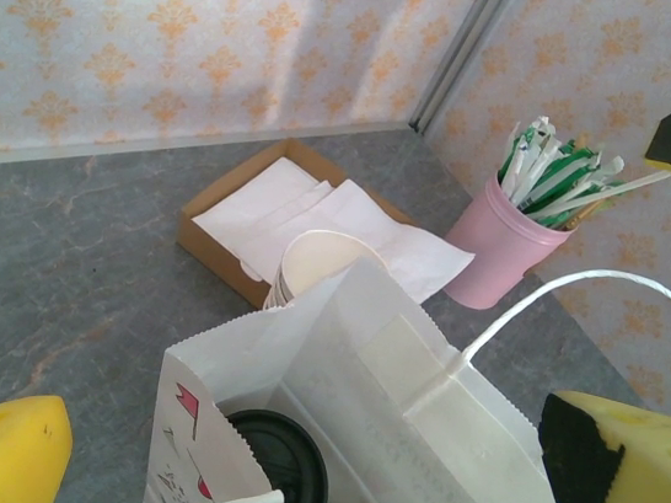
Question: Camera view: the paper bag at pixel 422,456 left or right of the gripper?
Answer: Right

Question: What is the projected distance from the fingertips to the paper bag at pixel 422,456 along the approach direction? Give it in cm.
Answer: 12 centimeters

